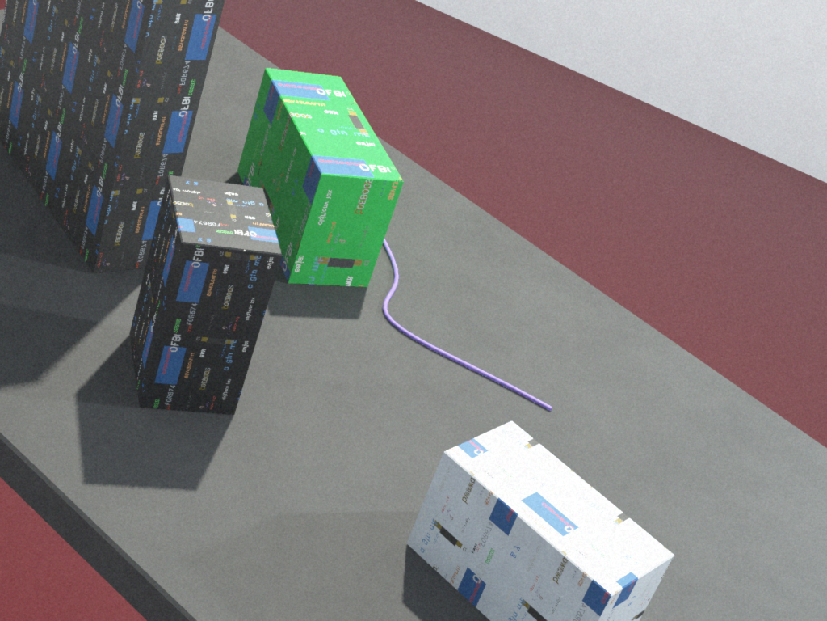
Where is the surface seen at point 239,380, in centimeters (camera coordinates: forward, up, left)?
(94.9, -4.5, 11.2)

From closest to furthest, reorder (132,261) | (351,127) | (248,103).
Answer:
(132,261) → (351,127) → (248,103)

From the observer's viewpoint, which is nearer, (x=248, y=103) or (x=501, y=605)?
(x=501, y=605)

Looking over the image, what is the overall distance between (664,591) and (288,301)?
13.67 inches

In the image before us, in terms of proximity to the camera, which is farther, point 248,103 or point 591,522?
point 248,103

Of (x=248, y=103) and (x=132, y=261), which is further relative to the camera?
(x=248, y=103)

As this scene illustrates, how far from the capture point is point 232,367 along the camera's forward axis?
0.942m

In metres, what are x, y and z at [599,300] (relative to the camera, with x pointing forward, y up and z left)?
(1.235, 0.008, -0.156)

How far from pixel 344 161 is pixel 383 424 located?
20.6 cm

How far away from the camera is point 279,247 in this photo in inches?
35.56

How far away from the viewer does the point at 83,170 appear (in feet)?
3.420

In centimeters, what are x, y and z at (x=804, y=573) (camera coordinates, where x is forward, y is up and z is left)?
(101.2, -18.0, -26.8)

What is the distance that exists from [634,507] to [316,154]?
342mm

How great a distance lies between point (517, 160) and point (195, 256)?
2.718 metres

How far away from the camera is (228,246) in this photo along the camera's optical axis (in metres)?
0.888

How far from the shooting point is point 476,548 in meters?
0.874

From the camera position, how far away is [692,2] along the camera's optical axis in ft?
12.929

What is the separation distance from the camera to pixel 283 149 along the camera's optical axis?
1134 mm

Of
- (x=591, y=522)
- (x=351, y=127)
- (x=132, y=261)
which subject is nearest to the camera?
(x=591, y=522)

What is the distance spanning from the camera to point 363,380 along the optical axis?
1.041 metres

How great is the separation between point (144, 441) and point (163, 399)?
0.035m

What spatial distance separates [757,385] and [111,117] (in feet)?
7.359

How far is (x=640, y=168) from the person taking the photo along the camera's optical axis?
3733 mm
